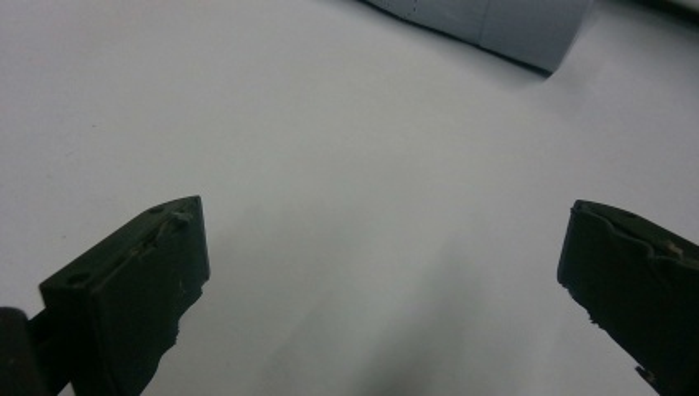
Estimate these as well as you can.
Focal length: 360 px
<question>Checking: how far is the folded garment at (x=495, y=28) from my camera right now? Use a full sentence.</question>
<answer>The folded garment at (x=495, y=28) lies at roughly 234 mm from the camera.</answer>
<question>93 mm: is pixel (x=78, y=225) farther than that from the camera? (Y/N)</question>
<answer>Y.</answer>
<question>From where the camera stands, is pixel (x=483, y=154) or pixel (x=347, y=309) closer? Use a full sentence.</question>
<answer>In the comparison between pixel (x=483, y=154) and pixel (x=347, y=309), the closer to the camera is pixel (x=347, y=309).</answer>
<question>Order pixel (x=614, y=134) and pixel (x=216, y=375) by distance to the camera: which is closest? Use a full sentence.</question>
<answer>Of pixel (x=614, y=134) and pixel (x=216, y=375), the lower depth value goes to pixel (x=216, y=375).</answer>
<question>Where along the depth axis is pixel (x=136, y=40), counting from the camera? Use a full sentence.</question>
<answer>In camera coordinates, pixel (x=136, y=40) has a depth of 226 mm.</answer>
